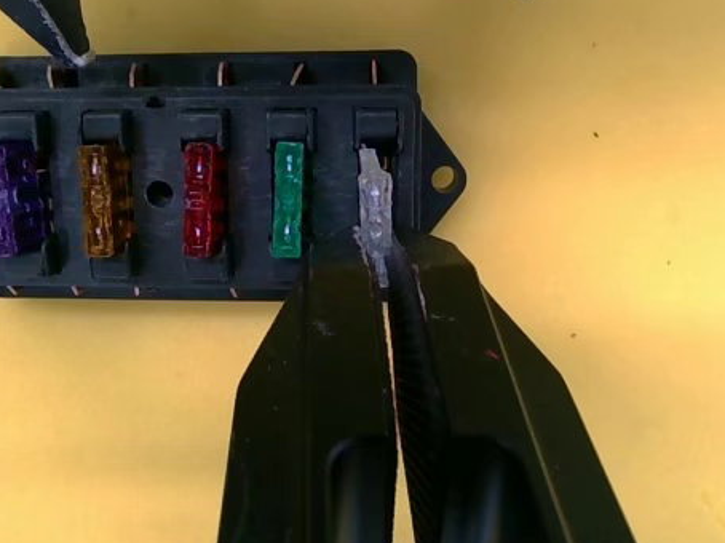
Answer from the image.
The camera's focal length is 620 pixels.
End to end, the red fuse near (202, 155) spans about 2 cm.
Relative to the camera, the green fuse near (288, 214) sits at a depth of 11 cm.
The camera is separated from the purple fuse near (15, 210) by 11 cm.
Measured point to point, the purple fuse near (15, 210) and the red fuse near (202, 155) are 4 cm apart.
